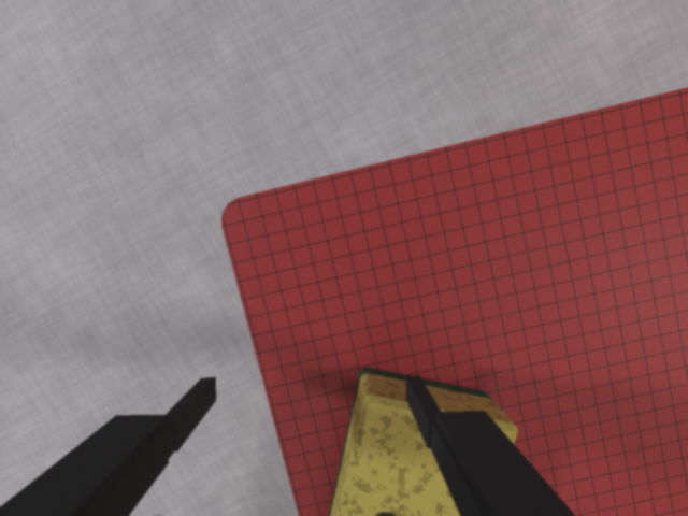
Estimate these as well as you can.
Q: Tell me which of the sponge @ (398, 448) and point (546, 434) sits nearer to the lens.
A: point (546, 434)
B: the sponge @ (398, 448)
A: B
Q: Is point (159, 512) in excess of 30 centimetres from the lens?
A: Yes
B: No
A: B
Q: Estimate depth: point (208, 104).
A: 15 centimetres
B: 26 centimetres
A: A
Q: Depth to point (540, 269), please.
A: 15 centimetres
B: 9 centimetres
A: A
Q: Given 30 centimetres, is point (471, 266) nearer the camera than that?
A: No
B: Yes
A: B
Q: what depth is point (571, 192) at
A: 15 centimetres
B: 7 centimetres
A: A
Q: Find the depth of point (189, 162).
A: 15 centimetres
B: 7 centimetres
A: A
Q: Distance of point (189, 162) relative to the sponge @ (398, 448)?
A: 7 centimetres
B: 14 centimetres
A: B
